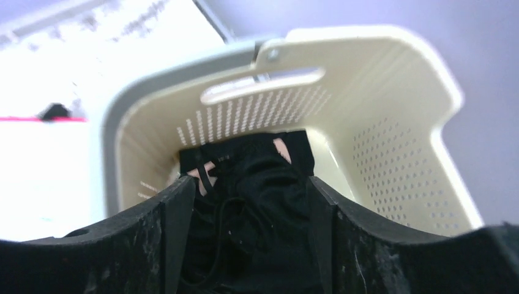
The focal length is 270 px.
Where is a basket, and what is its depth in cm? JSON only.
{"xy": [361, 87], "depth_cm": 26.5}
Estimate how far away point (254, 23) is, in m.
0.402
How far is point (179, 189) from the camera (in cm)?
12.0
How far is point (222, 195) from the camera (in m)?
0.279
